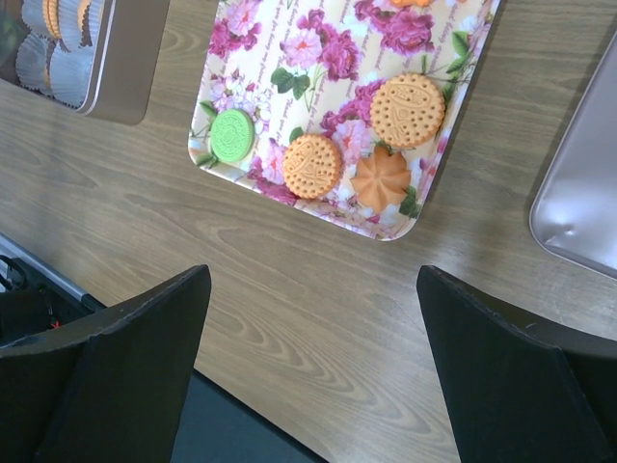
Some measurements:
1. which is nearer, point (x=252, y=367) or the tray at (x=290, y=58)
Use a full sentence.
Comparing how far point (x=252, y=367) and the tray at (x=290, y=58) are from the camera, the nearer is the tray at (x=290, y=58).
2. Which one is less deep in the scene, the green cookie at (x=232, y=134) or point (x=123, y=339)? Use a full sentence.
The nearer to the camera, of the green cookie at (x=232, y=134) and point (x=123, y=339), is point (x=123, y=339).
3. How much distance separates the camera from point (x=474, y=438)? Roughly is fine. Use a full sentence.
The distance between the lens and point (x=474, y=438) is 10 cm.
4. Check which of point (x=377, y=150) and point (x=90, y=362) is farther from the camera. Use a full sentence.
From the camera's viewpoint, the farther of point (x=377, y=150) and point (x=90, y=362) is point (x=377, y=150).
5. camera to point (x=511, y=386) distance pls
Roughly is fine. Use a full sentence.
The estimated depth of point (x=511, y=386) from the camera is 8 cm.
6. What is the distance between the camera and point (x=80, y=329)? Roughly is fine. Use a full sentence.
The camera sees point (x=80, y=329) at a depth of 8 cm.
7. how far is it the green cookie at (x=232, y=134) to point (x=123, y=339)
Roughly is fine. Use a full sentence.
In the real scene, the green cookie at (x=232, y=134) and point (x=123, y=339) are separated by 25 cm, point to point.
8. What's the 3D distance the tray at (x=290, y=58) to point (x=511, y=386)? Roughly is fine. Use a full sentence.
The estimated distance from point (x=511, y=386) to the tray at (x=290, y=58) is 27 cm.
